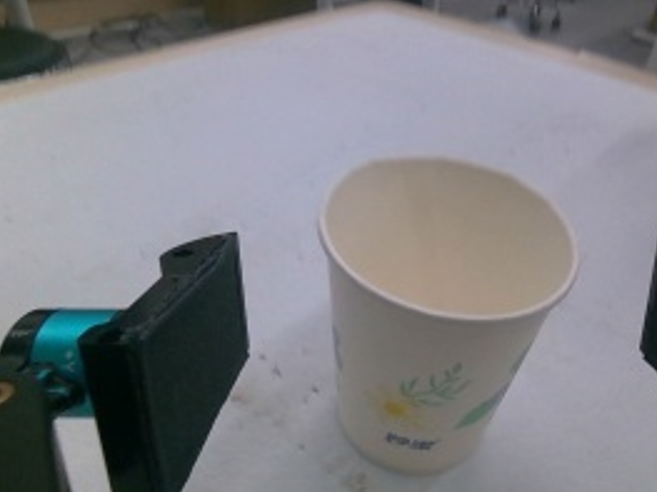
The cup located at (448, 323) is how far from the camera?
11 cm
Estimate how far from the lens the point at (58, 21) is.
236 cm
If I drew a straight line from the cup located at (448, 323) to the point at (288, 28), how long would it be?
51 cm
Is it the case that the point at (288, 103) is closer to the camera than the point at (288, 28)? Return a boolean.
True
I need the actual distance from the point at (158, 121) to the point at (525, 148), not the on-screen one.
24 cm
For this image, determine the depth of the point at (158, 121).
37 cm
